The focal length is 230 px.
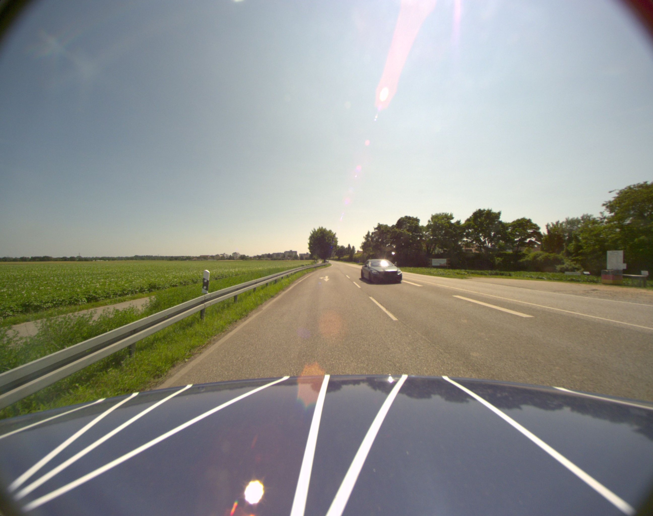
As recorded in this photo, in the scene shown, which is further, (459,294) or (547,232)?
(547,232)

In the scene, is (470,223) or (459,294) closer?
(459,294)

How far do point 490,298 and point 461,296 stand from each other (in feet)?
3.05

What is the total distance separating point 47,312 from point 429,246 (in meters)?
63.8

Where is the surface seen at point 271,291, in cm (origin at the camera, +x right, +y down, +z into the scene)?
(-246, 139, 1014)

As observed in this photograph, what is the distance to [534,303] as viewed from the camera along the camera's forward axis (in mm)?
7826

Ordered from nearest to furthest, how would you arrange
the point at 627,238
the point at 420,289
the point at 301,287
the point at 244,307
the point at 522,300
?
1. the point at 244,307
2. the point at 522,300
3. the point at 420,289
4. the point at 301,287
5. the point at 627,238

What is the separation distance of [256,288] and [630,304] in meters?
14.0

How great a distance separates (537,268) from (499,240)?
31.6ft

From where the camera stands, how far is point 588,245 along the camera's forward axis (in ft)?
123

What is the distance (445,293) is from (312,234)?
61434 mm

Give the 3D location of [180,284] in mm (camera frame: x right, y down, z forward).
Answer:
(-10832, 1777, 16893)

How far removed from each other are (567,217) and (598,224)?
14.9m

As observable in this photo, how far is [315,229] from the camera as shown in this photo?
70.6 meters

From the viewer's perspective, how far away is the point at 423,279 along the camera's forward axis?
53.3 ft

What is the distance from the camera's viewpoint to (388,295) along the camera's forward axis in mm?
9990

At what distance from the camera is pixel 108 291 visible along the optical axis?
11.1 m

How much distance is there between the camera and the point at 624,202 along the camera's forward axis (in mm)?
33941

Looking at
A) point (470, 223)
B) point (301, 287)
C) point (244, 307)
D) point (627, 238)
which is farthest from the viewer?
point (470, 223)

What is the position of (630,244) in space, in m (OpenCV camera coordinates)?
(42.36, -2.28, 32.05)

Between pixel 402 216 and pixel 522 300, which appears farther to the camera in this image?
pixel 402 216

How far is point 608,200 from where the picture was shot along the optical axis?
3619 cm

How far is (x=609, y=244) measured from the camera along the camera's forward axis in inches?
1359
